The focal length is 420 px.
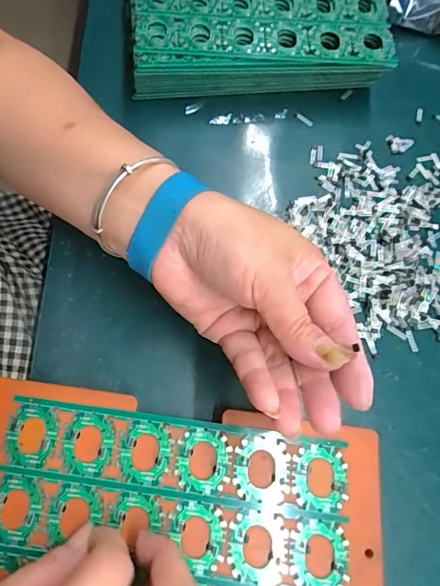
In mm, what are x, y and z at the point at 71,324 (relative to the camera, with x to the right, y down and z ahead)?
(-104, 22, 275)

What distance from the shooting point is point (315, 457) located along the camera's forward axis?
25.8cm

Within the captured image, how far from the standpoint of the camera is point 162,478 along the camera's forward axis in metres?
0.242

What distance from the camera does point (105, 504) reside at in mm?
233

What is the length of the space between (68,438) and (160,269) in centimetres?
11.6

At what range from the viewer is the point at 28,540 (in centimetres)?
22.2

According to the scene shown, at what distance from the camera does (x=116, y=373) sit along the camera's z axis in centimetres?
27.1

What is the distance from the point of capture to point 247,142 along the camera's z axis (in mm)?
342

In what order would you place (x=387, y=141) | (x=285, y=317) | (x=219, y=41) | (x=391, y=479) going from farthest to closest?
(x=387, y=141)
(x=219, y=41)
(x=391, y=479)
(x=285, y=317)

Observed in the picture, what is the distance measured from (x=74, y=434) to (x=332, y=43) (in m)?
0.344

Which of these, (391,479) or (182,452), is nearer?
(182,452)

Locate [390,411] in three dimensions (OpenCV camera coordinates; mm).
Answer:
(106, 75, 289)

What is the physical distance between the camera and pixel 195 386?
0.278m

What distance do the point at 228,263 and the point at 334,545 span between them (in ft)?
0.555

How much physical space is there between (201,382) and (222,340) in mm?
57

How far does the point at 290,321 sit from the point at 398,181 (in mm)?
202

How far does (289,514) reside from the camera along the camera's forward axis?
0.808 ft

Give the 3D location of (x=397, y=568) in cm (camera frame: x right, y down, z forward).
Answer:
(9.7, 15.6, 25.9)

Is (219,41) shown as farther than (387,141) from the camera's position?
No

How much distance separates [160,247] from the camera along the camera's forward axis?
21.9 cm

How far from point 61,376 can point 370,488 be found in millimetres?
198

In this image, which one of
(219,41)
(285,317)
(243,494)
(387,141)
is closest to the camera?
(285,317)

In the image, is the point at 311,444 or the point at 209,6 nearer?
the point at 311,444
